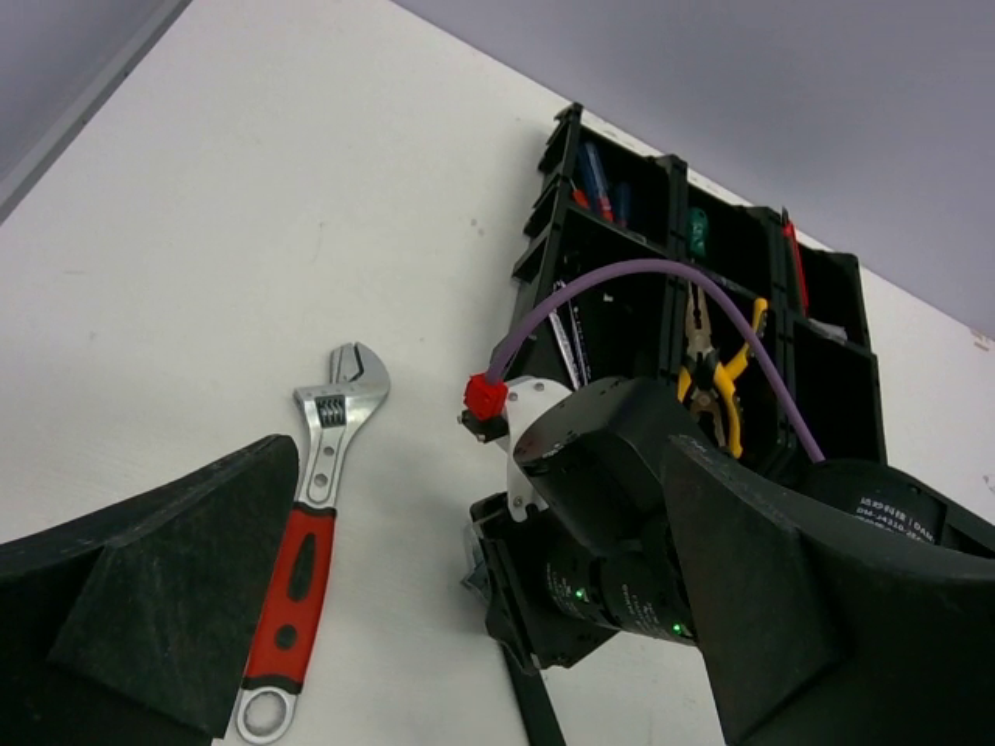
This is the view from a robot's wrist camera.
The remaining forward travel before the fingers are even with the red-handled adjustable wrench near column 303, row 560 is 67 millimeters.
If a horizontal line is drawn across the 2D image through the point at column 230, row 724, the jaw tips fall above it.
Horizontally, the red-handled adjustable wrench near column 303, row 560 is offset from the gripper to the left.
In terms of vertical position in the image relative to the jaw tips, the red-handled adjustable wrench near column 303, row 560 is further down.
